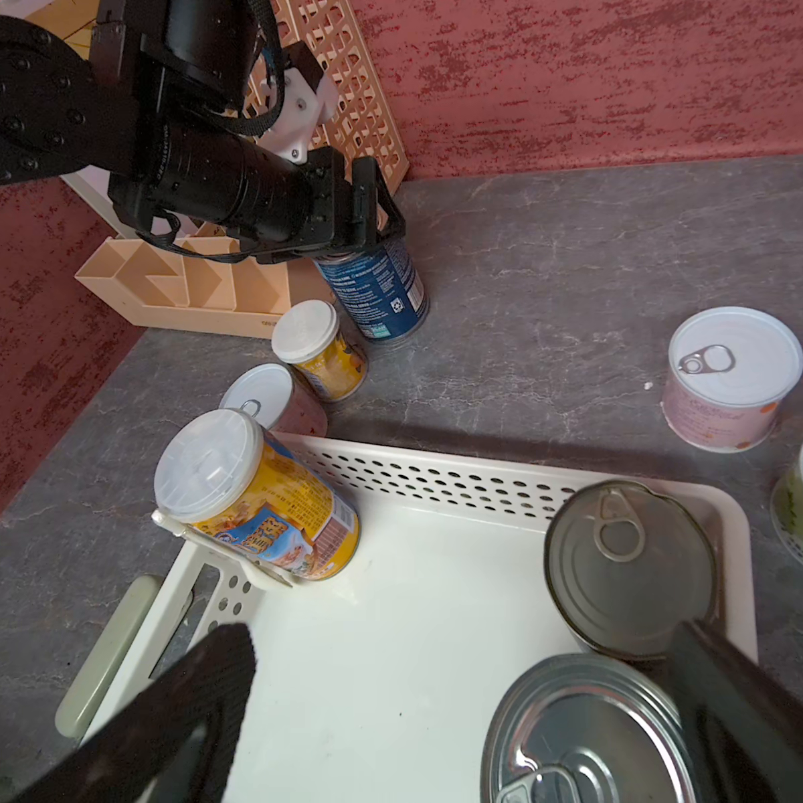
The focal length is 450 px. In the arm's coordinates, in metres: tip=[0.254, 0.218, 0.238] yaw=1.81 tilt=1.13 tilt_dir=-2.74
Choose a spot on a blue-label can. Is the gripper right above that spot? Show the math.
Blue-label can: pixel (590, 738)
Going straight down, the gripper lands at: (543, 702)
Gap right in the picture ≈ 0.017 m
Gap up in the picture ≈ -0.010 m
Picture right, in the arm's axes = (cos(yaw), sin(yaw)) = (cos(1.81), sin(1.81)) = (-0.237, 0.972)
Picture up, in the arm's axes = (-sin(yaw), cos(yaw)) = (-0.972, -0.237)
Move = gap right * picture right + gap up * picture up = 0.017 * (-0.237, 0.972) + (-0.010) * (-0.972, -0.237) = (0.006, 0.019) m
Target = tip + move = (0.254, 0.218) + (0.006, 0.019) = (0.260, 0.237) m
Length of the move = sqrt(0.006^2 + 0.019^2) = 0.01992 m
Lined up (within 0.02 m)? 0.01992 < 0.02, so yes
